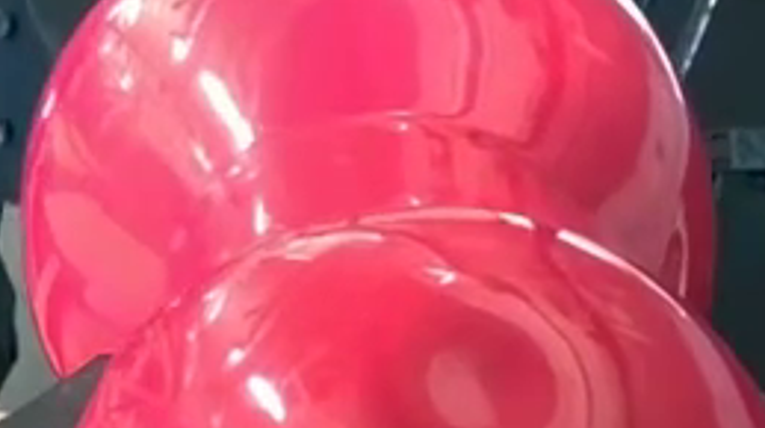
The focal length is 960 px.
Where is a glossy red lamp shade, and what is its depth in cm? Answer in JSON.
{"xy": [364, 51], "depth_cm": 10.0}
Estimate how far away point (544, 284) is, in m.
0.070
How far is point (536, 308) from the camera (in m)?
0.068
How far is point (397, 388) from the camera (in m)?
0.063
